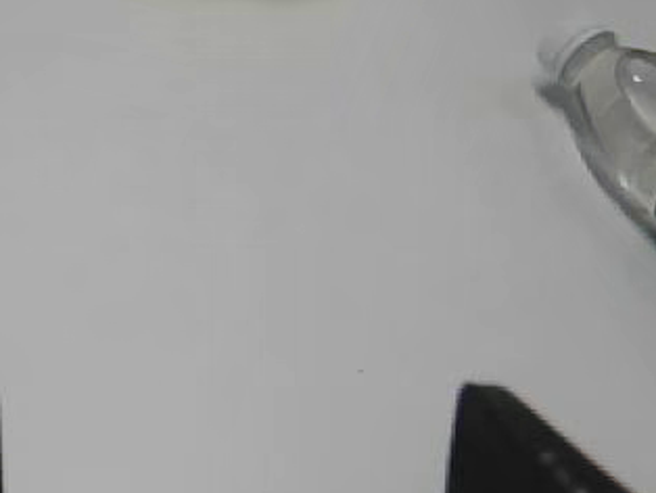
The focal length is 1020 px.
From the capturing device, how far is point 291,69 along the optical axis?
1.657 ft

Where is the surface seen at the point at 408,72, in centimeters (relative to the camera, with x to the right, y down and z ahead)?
(3.9, -8.6, 51.2)

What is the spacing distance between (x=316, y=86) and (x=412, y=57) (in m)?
0.05

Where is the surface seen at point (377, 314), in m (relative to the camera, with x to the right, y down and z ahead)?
(0.019, 0.027, 0.420)

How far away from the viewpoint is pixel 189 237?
0.43 meters

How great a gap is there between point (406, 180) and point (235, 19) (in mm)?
133

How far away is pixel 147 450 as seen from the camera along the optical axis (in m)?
0.37

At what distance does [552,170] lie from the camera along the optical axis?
47.9cm

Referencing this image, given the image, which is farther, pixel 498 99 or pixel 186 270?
pixel 498 99

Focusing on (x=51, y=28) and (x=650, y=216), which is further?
(x=51, y=28)

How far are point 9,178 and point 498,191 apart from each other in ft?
0.71

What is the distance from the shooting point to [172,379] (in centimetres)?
39.0

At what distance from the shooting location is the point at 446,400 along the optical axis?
0.40 m

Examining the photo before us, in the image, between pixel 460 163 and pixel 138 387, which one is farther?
pixel 460 163

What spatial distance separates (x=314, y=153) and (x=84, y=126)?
0.354 feet

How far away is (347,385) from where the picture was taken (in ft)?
1.30

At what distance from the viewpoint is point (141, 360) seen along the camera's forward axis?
39.4cm

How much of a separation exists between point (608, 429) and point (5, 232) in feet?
0.82

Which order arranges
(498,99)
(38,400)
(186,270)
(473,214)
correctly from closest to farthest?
(38,400)
(186,270)
(473,214)
(498,99)

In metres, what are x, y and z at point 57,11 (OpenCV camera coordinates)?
(-0.140, -0.122, 0.516)

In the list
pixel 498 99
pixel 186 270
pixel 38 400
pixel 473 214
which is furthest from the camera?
pixel 498 99

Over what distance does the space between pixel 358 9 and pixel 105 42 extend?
0.13 metres

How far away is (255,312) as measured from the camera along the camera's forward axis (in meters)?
0.41
